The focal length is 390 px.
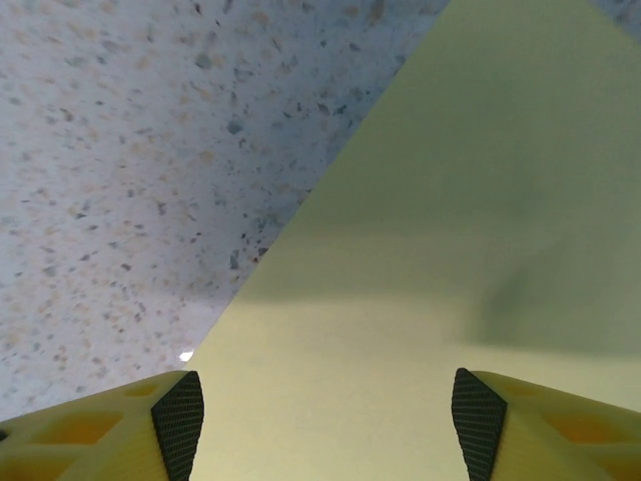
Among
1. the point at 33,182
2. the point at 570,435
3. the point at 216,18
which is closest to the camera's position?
the point at 570,435

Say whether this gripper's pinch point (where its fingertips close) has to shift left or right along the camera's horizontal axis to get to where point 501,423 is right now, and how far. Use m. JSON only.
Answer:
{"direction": "right", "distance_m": 0.031}

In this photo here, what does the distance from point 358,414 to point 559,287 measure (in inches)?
2.64

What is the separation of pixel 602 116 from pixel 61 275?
0.507 ft

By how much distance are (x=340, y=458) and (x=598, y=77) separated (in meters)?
0.125

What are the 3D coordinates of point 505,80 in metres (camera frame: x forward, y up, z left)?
(0.088, 0.037, -0.041)

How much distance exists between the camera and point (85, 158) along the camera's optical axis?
4.35 inches

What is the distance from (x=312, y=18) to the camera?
0.091m

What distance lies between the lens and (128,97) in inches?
4.07

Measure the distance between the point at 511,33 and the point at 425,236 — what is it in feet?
0.162

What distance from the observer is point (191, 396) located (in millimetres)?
87

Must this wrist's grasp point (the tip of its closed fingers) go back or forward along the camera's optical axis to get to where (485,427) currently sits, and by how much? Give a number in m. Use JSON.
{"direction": "back", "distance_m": 0.017}

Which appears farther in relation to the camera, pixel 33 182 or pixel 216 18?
pixel 33 182

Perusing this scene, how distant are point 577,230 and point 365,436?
0.084m

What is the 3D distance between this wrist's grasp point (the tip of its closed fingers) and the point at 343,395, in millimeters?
28

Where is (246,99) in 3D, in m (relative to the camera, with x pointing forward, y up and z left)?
(0.098, 0.036, 0.019)

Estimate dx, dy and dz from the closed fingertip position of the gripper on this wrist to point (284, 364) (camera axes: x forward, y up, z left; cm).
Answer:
(2.5, -0.2, 1.3)

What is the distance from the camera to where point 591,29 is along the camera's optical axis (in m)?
0.083

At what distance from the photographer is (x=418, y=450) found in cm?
11.9

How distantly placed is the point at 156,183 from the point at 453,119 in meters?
0.080

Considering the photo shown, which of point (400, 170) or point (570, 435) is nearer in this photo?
point (570, 435)

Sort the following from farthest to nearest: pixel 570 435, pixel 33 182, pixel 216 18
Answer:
pixel 33 182
pixel 216 18
pixel 570 435

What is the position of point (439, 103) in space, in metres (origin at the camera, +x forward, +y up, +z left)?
(0.091, 0.033, -0.027)

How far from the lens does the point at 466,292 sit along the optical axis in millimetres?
103

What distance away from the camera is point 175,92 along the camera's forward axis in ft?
0.331

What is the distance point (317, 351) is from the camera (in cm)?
11.5

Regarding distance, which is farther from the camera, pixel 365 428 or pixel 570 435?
pixel 365 428
